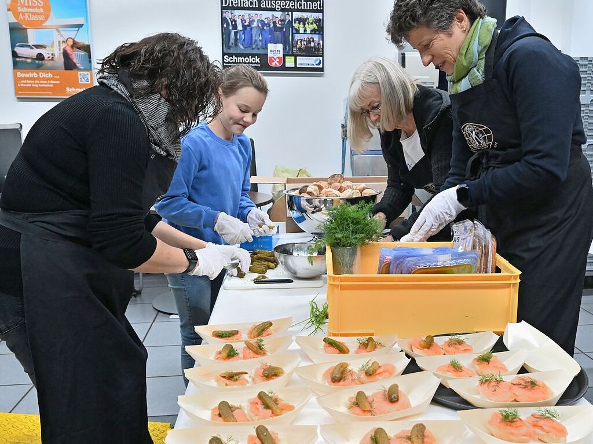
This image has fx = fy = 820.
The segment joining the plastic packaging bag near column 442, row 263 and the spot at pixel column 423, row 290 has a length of 0.08 m.
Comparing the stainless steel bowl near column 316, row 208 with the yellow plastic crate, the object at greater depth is the stainless steel bowl.
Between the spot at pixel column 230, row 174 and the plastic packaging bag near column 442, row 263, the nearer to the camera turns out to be the plastic packaging bag near column 442, row 263.
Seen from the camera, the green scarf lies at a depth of 2.05 m.
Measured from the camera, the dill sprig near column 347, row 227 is 2.08 m away.
